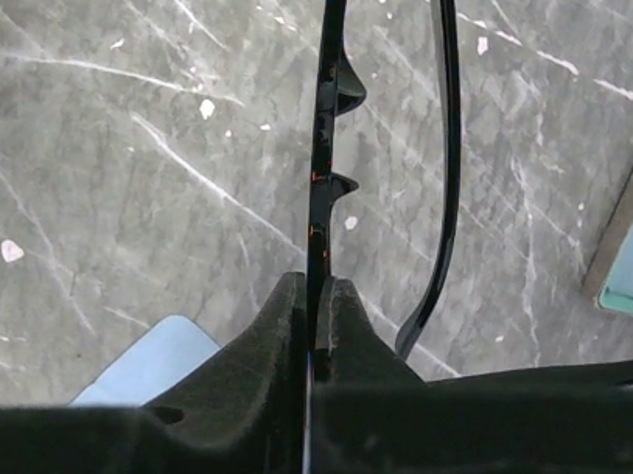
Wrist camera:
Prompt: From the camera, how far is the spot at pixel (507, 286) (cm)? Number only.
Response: 39.8

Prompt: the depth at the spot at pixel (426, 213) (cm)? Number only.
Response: 36.3

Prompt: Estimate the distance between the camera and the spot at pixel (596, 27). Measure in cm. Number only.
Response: 35.2

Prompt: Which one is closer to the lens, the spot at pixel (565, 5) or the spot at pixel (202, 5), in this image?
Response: spot at pixel (202, 5)

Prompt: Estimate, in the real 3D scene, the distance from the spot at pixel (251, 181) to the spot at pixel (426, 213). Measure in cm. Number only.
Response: 9.9

